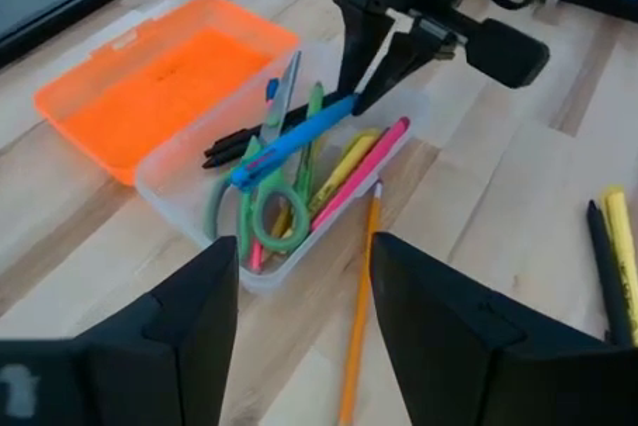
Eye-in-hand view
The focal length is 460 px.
the pink pen at column 396, row 131 forward separation from the jaw tips along the gripper's pointing direction (inches)	10.4
the pencil at column 356, row 340 forward separation from the jaw tips along the gripper's pointing direction (inches)	5.4
the scissors at column 274, row 189 forward separation from the jaw tips along the gripper's pointing direction (inches)	8.1
sideways offset of the scissors at column 274, row 189 from fingertips (inches; use signs: + is right)	-0.2
